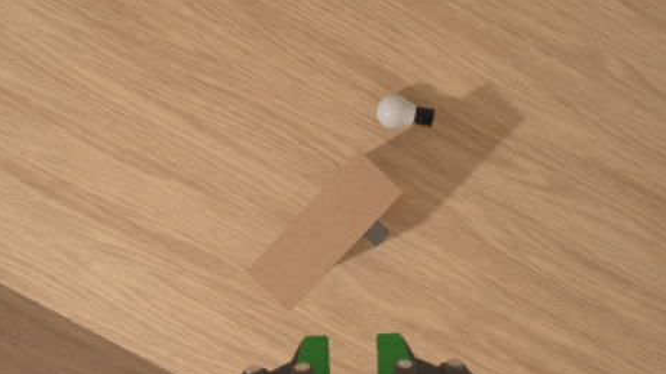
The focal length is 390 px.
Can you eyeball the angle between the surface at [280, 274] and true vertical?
roughly 90°
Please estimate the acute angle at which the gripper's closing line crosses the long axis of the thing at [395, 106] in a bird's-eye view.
roughly 11°
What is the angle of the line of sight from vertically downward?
roughly 3°
